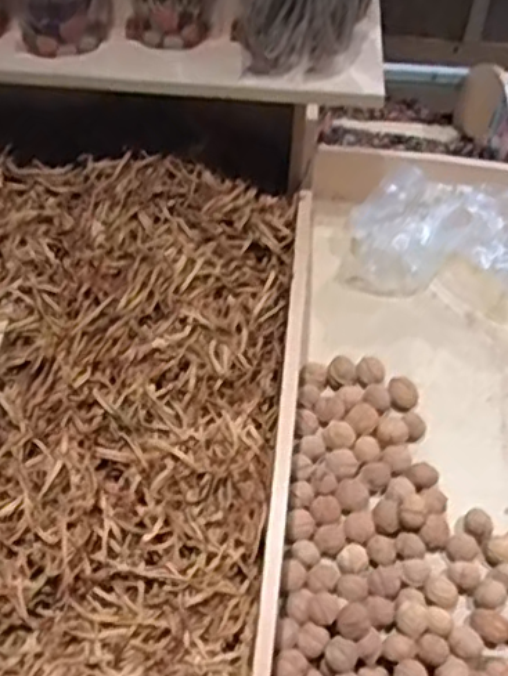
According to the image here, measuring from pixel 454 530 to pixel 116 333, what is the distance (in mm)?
395

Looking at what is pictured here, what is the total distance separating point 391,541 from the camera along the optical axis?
2.498ft

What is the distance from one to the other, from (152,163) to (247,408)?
0.306 metres

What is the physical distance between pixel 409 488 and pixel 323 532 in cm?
9.9

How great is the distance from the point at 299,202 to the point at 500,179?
287 mm

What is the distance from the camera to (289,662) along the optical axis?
69.6cm

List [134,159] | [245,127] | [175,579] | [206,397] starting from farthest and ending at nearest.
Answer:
[245,127], [134,159], [206,397], [175,579]

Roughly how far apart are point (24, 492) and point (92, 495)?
63 millimetres

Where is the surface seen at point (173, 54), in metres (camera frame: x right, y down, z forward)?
(-0.087, -0.300, 0.847)

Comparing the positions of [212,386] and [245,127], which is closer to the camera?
[212,386]

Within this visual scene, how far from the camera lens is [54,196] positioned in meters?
0.882

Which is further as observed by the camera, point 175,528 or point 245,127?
point 245,127

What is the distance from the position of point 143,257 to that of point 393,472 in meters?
0.340

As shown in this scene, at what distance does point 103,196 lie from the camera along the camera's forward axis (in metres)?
0.869

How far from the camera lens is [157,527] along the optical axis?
676 millimetres

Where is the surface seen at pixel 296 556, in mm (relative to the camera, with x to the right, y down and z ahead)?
(42, 215, 753)

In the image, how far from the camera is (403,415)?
2.713 ft

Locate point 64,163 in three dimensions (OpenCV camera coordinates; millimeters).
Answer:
(-228, -208, 940)

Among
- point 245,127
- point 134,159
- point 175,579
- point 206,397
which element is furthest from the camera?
point 245,127

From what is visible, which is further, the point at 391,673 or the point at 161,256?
the point at 161,256

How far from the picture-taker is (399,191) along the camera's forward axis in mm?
944

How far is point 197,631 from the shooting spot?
26.40 inches

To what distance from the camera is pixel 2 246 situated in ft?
2.684
